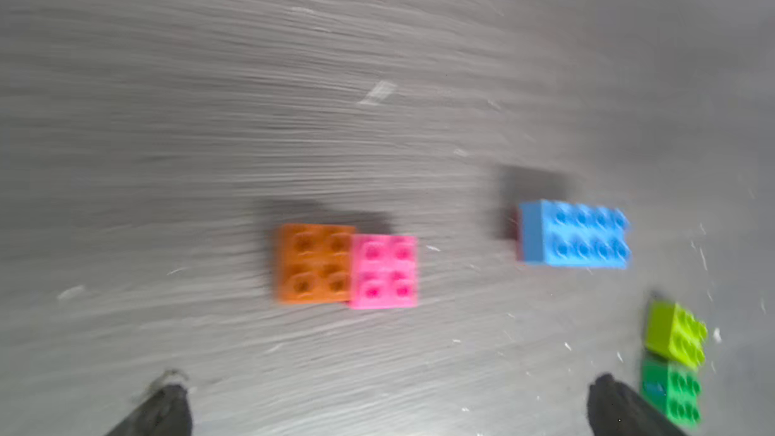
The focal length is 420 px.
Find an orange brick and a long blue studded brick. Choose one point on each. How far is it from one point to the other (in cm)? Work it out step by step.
Orange brick: at (312, 248), depth ~ 18.7 cm
Long blue studded brick: at (570, 235), depth ~ 23.1 cm
Difference in the image plane ~ 13.2 cm
Depth difference = 23.1 - 18.7 = 4.4 cm
Total distance = sqrt(difference in the image plane**2 + depth difference**2) = sqrt(13.2**2 + 4.4**2) = 13.9 cm
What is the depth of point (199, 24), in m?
0.198
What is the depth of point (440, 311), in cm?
23.1
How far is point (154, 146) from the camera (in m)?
0.181
